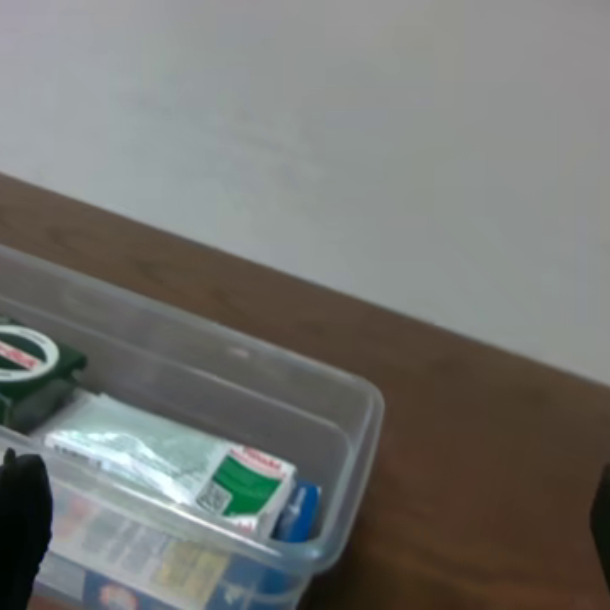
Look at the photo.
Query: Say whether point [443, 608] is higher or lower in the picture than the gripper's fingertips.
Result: lower
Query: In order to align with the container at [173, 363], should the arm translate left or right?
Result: left
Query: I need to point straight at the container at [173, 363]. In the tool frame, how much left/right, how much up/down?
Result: left 8.7 centimeters / down 9.5 centimeters
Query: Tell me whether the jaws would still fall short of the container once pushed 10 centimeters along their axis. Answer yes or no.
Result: yes
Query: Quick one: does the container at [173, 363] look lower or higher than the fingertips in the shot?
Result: higher
